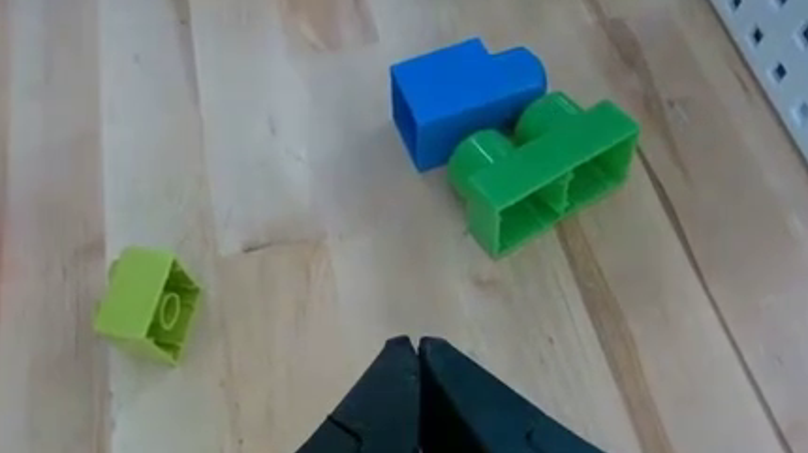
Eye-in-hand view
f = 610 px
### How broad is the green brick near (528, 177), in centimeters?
Approx. 4.1 cm.

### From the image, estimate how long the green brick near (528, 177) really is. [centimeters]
Approx. 6.6 cm.

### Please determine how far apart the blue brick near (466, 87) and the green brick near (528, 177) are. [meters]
Approx. 0.047 m.

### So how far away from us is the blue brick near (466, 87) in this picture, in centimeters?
Approx. 23.3 cm.

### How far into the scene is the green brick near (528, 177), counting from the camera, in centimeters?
Approx. 21.1 cm.

